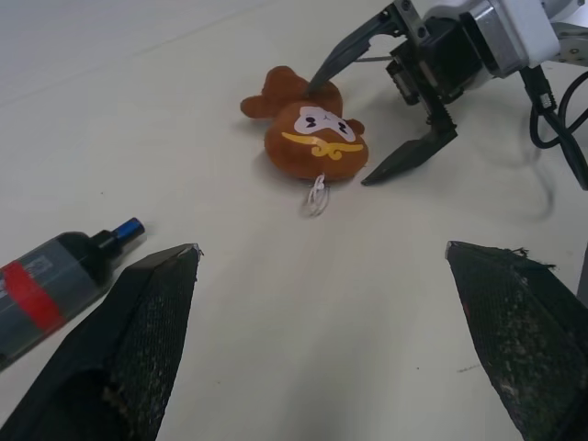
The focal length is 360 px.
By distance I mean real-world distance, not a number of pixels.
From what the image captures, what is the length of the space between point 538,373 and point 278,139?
19.1 cm

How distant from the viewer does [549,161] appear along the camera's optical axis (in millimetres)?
322

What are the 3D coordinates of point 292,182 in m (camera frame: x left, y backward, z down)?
(0.000, -0.261, -0.027)

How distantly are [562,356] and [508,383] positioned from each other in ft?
0.061

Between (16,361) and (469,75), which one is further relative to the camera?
(469,75)

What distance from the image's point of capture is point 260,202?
0.246 metres

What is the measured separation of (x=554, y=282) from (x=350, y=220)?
18.1 centimetres

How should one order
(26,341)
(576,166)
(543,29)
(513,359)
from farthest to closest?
(576,166), (543,29), (26,341), (513,359)

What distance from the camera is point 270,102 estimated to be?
267 millimetres

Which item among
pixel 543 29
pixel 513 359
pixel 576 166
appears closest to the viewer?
pixel 513 359

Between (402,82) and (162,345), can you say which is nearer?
(162,345)

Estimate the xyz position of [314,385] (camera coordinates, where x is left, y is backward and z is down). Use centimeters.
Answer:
(-1.0, -17.4, 8.0)

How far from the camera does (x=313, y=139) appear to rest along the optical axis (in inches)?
8.93

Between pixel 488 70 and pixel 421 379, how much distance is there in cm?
19.2

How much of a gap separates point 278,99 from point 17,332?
0.207m

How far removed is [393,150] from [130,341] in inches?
10.61

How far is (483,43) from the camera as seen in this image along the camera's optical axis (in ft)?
0.709

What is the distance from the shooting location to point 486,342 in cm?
8.3

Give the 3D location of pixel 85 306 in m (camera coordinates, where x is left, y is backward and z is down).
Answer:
(0.103, -0.179, 0.043)

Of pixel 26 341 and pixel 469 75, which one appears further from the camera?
pixel 469 75

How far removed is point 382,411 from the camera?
17.3 centimetres

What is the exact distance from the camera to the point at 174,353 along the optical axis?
0.082 m

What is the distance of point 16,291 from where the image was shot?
0.152 m
